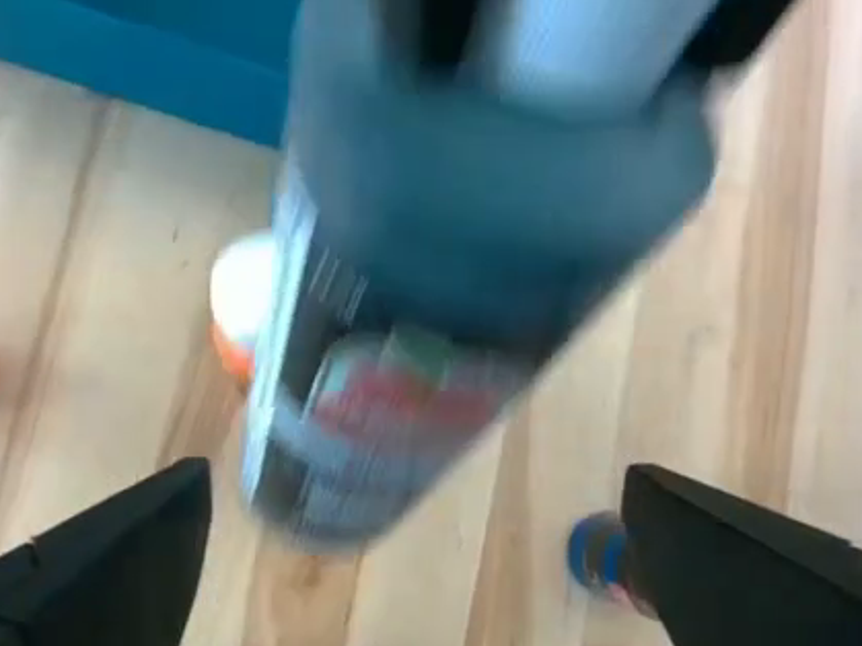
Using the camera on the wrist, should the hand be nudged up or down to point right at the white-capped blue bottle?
up
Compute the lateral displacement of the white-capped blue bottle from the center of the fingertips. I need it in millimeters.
3 mm to the right
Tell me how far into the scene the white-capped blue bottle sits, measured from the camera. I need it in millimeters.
59 mm
